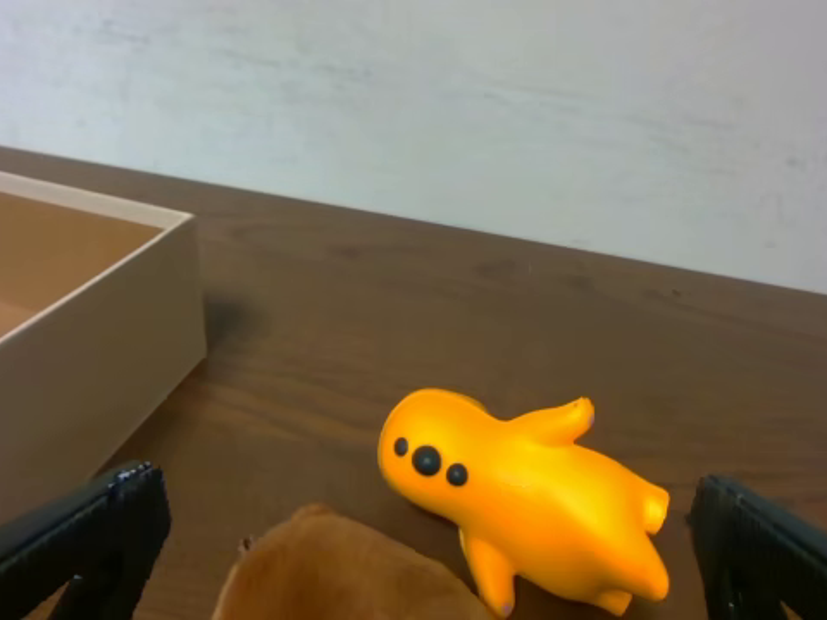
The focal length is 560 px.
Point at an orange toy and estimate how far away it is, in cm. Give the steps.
Location: (557, 514)
Endpoints: (416, 502), (667, 502)
Apparent span = 667 - 416 = 251 px
Actual span: about 11.5 cm
Depth = focal length * actual span / apparent span = 560 * 11.5 / 251 = 25.7 cm
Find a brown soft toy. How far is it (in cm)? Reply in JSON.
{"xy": [323, 570], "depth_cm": 19.5}
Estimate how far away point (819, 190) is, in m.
0.548
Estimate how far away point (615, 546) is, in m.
0.224
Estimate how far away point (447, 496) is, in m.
0.258
